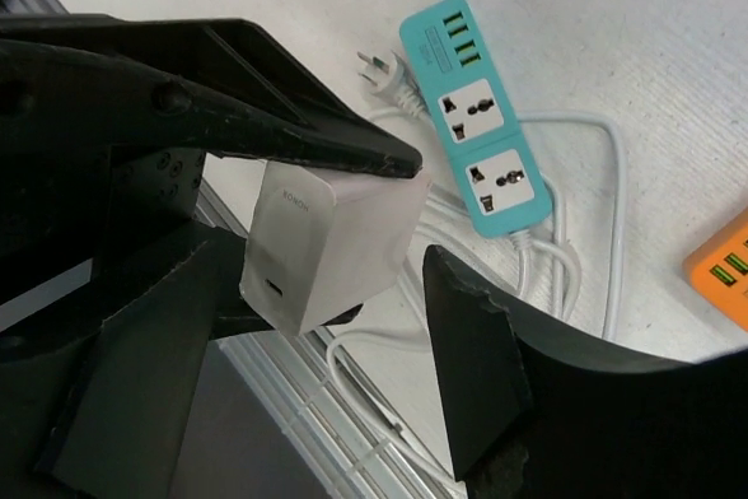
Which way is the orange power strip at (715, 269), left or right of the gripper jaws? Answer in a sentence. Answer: The orange power strip at (715, 269) is positioned to the gripper's right.
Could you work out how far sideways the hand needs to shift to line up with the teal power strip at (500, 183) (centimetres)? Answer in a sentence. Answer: The left/right displacement of the teal power strip at (500, 183) relative to the tool tip is 10.5cm to the right.
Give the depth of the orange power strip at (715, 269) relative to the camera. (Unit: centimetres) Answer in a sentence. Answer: The z-distance from the camera to the orange power strip at (715, 269) is 27.3cm.
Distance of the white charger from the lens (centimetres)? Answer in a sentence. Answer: The white charger has a depth from the camera of 14.1cm.
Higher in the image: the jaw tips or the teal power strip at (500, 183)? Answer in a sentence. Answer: The teal power strip at (500, 183) is higher in the image.
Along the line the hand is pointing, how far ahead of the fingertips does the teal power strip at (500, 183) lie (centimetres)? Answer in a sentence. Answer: The gripper's remaining advance to be level with the teal power strip at (500, 183) is 12.4cm.
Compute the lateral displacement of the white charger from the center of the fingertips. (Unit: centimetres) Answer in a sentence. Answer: Relative to the jaws, the side-to-side position of the white charger is 0.4cm to the right.
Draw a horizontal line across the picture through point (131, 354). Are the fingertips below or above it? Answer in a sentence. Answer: The fingertips appear above point (131, 354) in the picture.
